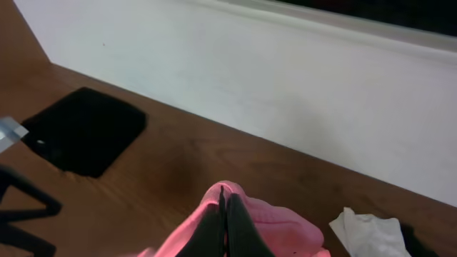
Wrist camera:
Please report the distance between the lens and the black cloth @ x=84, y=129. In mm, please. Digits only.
664

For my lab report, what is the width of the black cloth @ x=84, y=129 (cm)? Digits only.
25.5

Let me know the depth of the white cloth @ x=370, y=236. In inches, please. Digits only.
20.3

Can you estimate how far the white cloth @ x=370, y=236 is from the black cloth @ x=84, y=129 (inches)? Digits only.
30.9

